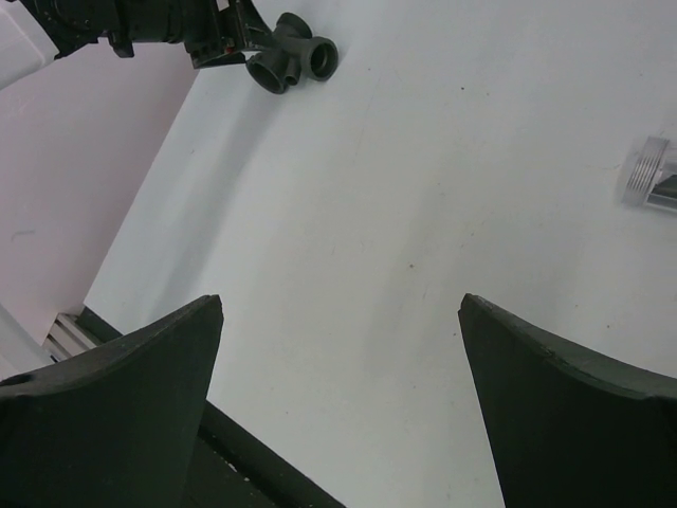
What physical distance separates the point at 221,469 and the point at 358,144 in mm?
438

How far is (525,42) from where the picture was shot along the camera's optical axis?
47.8cm

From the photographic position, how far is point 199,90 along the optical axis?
796 millimetres

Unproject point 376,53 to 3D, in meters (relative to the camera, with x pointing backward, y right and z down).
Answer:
(-0.590, 0.054, -0.286)

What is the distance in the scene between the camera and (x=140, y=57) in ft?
2.476

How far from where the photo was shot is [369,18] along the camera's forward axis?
62.1 cm

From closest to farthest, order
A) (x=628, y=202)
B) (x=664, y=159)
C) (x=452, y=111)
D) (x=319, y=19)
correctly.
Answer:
(x=664, y=159)
(x=628, y=202)
(x=452, y=111)
(x=319, y=19)

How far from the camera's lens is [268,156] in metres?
0.629

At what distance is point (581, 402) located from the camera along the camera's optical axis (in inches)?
2.87

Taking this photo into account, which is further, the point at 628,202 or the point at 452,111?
the point at 452,111

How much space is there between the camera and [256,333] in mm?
527

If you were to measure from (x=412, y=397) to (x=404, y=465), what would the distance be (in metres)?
0.063

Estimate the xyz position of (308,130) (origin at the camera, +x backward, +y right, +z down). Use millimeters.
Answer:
(-605, -45, -178)

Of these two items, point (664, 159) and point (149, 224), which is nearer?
point (664, 159)

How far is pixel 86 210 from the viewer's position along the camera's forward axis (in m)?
0.746

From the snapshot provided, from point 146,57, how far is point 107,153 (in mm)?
195

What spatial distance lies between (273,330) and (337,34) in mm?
466
